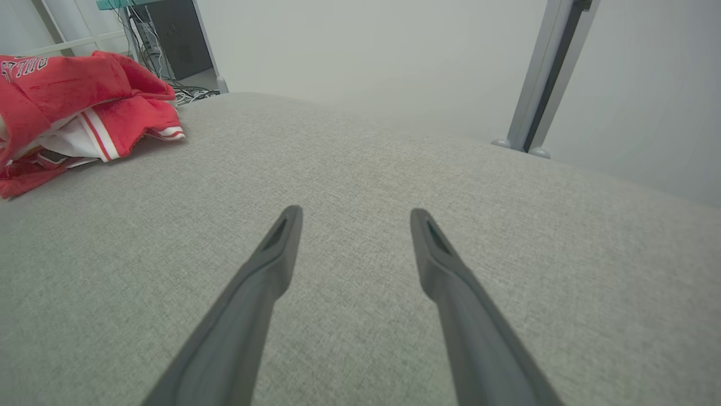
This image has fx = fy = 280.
The scene depth at the garment @ (73,107) is 26.1cm.
The surface at (193,197) lies at roughly 23.0cm from the camera.
For the surface at (486,110) versus the surface at (349,67), the deeper object is the surface at (349,67).
The surface at (437,373) lies at roughly 12.0cm from the camera.
The distance between the camera and the surface at (528,87) comes out to 47.7cm.
The z-distance from the camera to the surface at (183,87) is 159.2cm.
